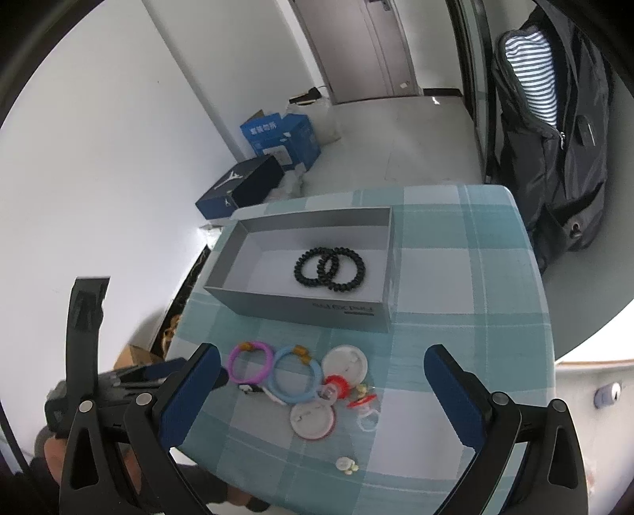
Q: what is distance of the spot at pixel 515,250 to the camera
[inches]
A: 8 in.
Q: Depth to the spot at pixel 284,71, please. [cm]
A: 136 cm.
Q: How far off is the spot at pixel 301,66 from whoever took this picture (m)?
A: 1.53 m.
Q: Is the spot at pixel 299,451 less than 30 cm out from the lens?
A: Yes.
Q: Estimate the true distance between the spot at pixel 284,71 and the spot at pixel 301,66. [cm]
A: 33 cm.
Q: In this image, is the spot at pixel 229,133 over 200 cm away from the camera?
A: No.
